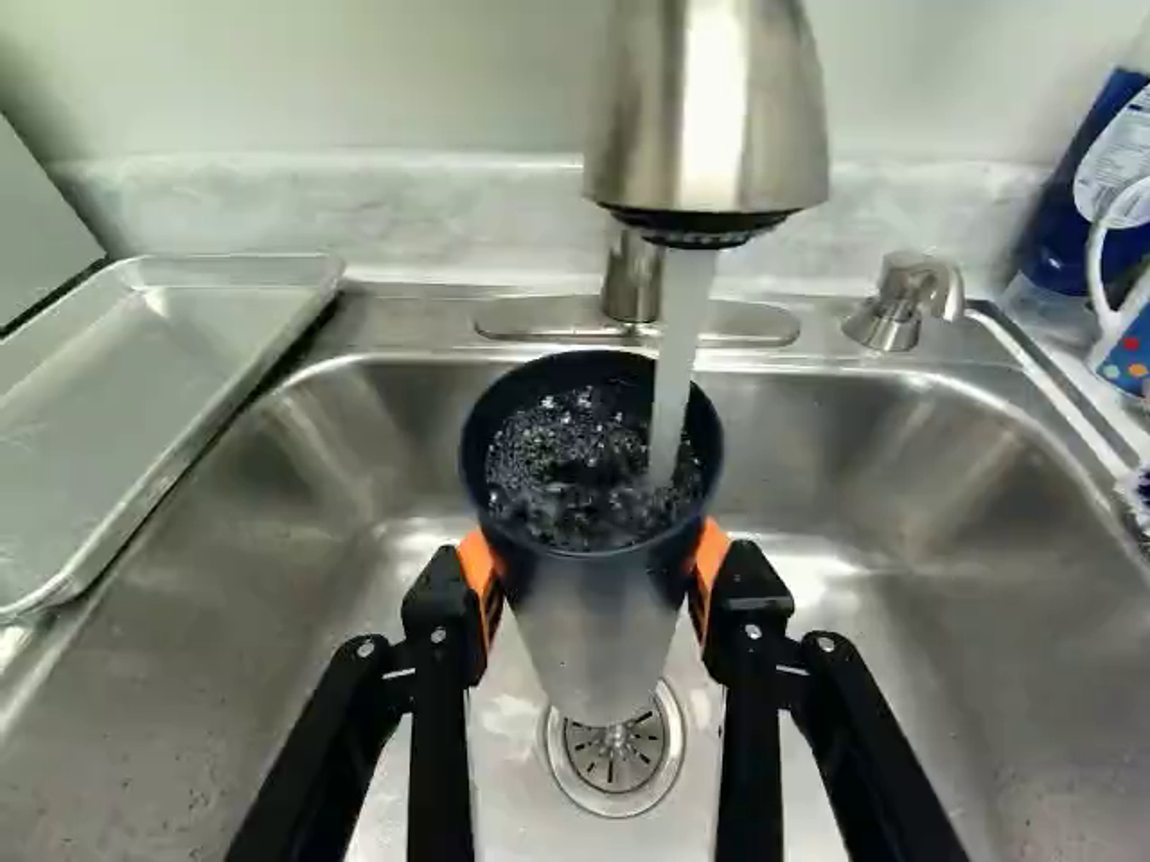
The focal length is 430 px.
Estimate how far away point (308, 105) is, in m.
0.340
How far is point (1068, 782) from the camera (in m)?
0.230
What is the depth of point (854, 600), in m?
0.393
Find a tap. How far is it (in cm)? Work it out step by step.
Location: (917, 279)
Endpoints: (882, 351), (941, 259)
Size in the image = sqrt((941 - 882)^2 + (351 - 259)^2) = 109 px
True size: about 7.5 cm
Depth = focal length * true size / size in the image = 430 * 7.5 / 109 = 29.6 cm
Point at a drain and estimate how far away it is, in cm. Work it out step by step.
Location: (617, 771)
Endpoints: (552, 772), (683, 739)
Size in the image = sqrt((683 - 552)^2 + (772 - 739)^2) = 135 px
True size: about 10.7 cm
Depth = focal length * true size / size in the image = 430 * 10.7 / 135 = 34.1 cm
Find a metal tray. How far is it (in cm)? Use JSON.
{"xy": [133, 369], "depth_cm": 33.5}
